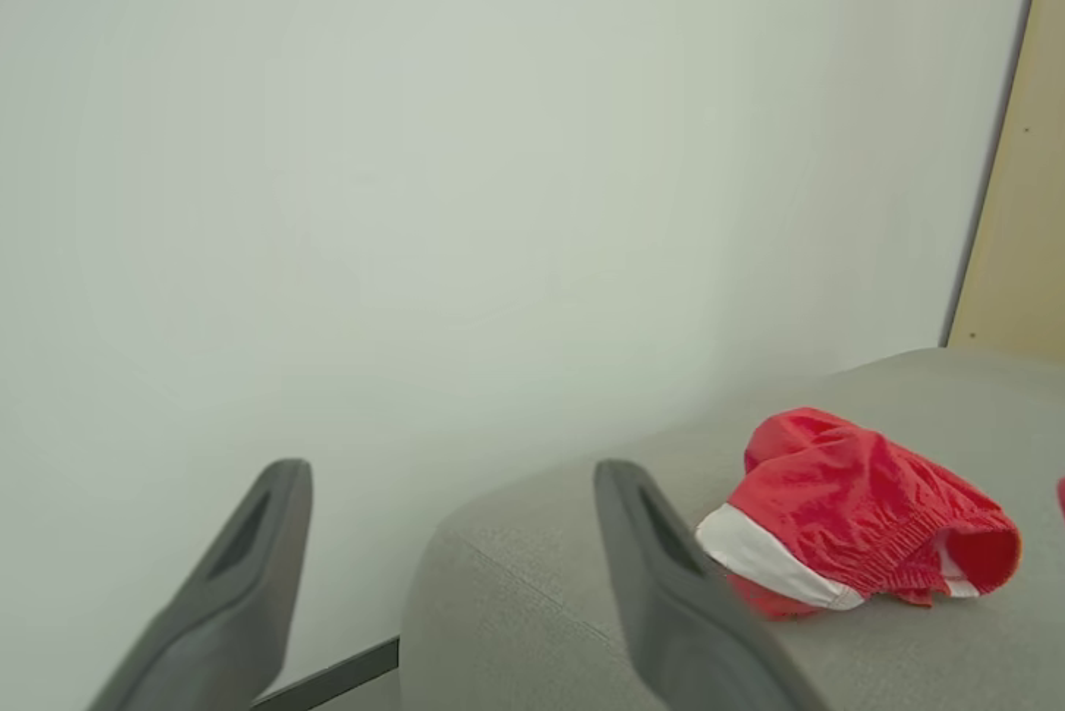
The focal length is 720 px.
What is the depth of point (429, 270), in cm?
80.1
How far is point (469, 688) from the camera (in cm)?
58.1
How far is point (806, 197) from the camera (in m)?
1.24
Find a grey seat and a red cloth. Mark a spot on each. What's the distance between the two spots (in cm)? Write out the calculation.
Grey seat: pixel (973, 686), depth ≈ 39.8 cm
Red cloth: pixel (869, 513), depth ≈ 42.4 cm
Difference across the image ≈ 10.6 cm
Depth difference = 42.4 − 39.8 = 2.6 cm
Total distance = √(difference across the image² + depth difference²) = √(10.6² + 2.6²) = 10.9 cm
